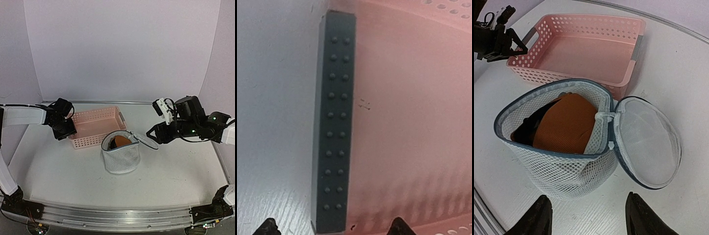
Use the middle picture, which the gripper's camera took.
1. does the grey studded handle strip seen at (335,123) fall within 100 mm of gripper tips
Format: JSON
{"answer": true}
